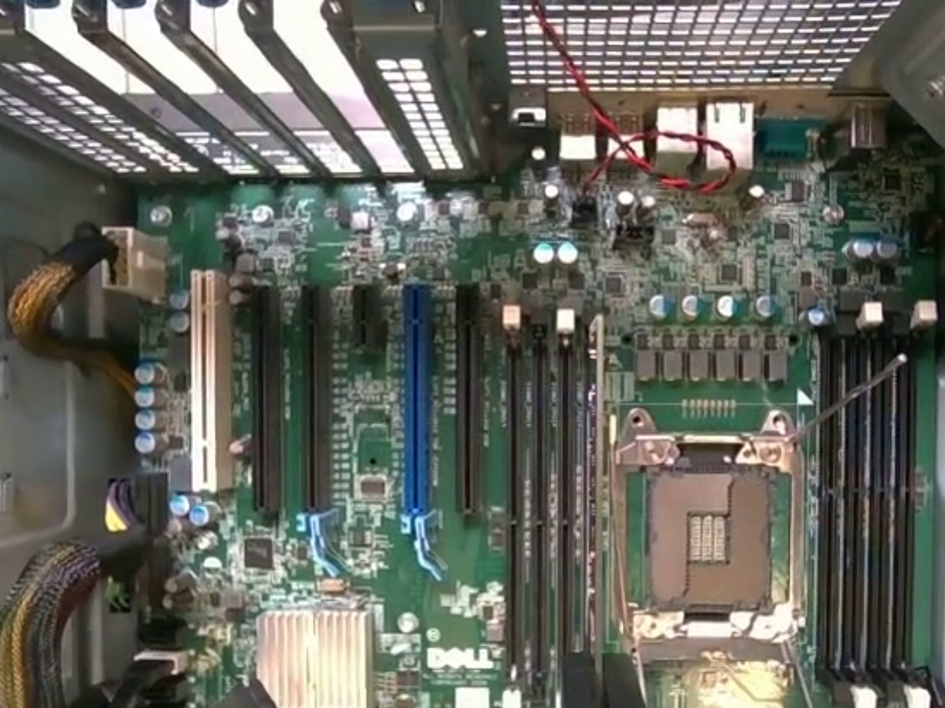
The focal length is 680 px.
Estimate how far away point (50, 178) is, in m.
0.237
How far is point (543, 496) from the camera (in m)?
0.272
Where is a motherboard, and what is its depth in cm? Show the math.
Position in the image: (482, 431)
Edges: (170, 507), (933, 462)
Span in the image = √((933 - 170)² + (507 - 462)²) = 764 px
True span ≈ 30.7 cm
Distance from the camera = focal length · true span / span in the image = 680 · 30.7 / 764 = 27.3 cm
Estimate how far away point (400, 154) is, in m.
0.248
